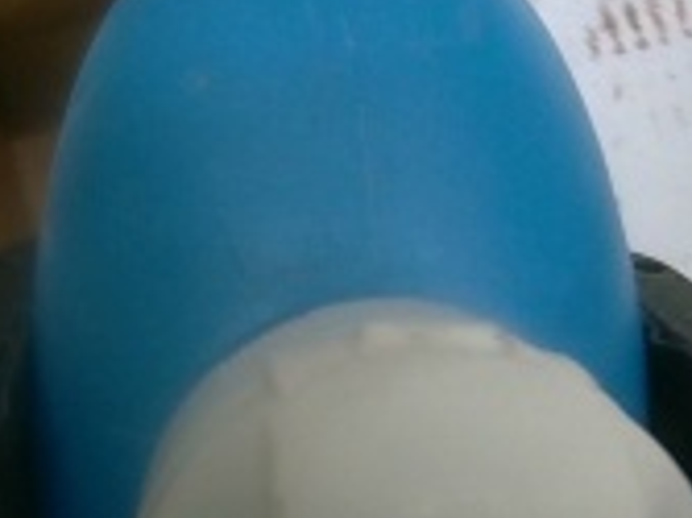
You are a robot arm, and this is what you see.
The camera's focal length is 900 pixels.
The range from the camera to the surface at (329,200) is 7.6 cm.
Seen from the camera, of the surface at (14,80) and the surface at (35,408) the further one is the surface at (14,80).
The surface at (209,184) sits 7.7 cm from the camera.
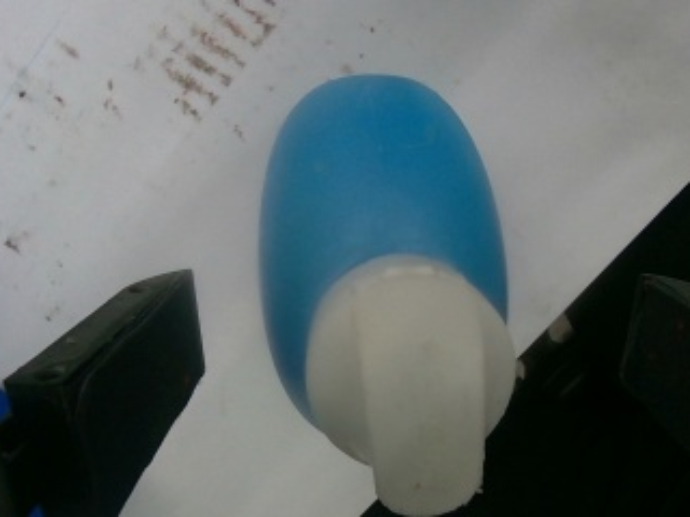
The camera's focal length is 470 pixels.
The range from the camera to the surface at (688,52) is 24.7 cm.
Seen from the camera, of the surface at (311,494) and the surface at (164,61) the further one is the surface at (311,494).
The surface at (546,319) sits 28.0 cm from the camera.
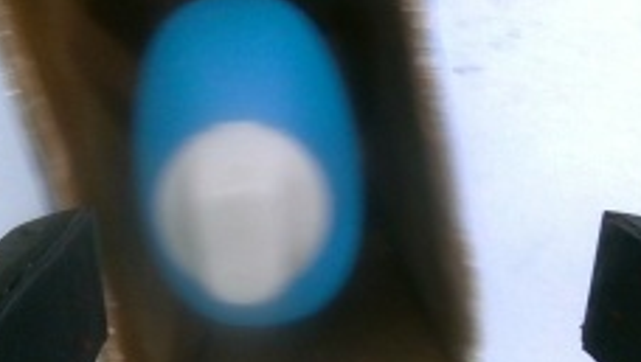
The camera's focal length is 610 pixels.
The range from the camera to the surface at (113,203) is 17.4 cm.
Seen from the camera, of the surface at (487,251) and the surface at (423,99) the further one is the surface at (487,251).
The surface at (524,352) sits 33.6 cm from the camera.
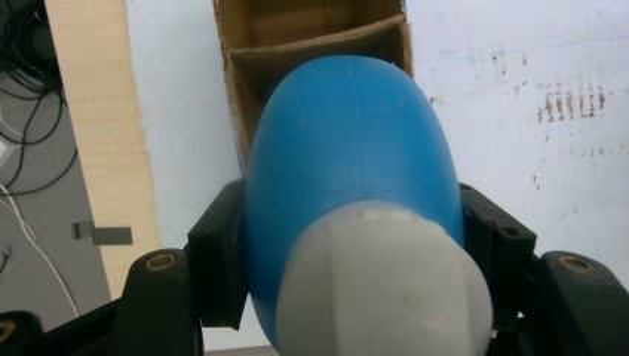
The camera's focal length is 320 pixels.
The range from the camera to the surface at (551,43) is 32.8 cm.
Seen from the camera, of the surface at (521,172) and the surface at (37,214) the further one is the surface at (37,214).
The surface at (255,241) sits 8.1 cm from the camera.
